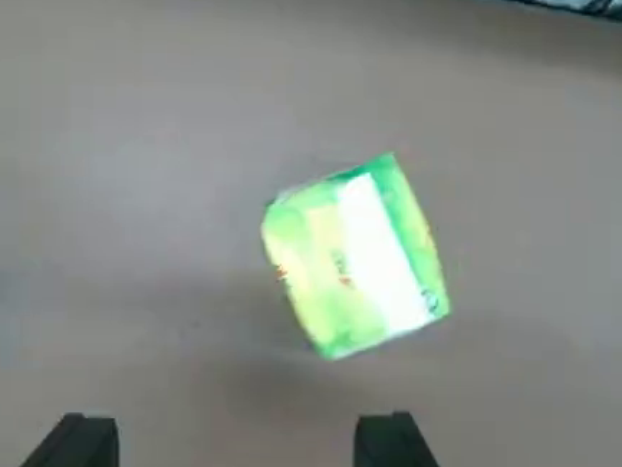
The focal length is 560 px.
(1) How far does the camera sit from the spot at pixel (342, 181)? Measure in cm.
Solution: Somewhere near 40.2 cm.
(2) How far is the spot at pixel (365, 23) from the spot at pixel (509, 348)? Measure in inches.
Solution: Looks like 11.7 in.
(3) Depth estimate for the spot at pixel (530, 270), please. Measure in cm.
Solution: I'd say 47.6 cm.
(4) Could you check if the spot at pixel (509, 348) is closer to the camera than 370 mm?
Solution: no
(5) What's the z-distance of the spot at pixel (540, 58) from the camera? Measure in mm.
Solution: Maybe 481 mm.
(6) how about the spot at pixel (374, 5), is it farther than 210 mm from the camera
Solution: yes
